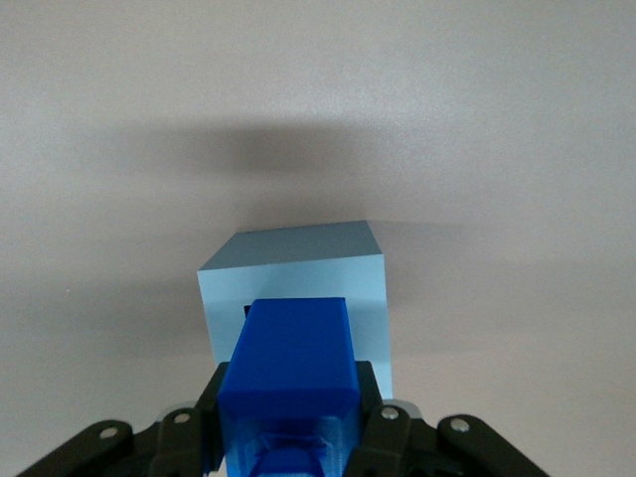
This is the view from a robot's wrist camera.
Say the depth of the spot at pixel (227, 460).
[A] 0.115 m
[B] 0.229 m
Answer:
A
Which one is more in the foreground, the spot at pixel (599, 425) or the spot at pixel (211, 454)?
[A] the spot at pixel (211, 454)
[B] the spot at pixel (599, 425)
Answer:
A
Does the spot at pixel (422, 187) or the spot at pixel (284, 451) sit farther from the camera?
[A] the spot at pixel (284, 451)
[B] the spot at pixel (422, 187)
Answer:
B
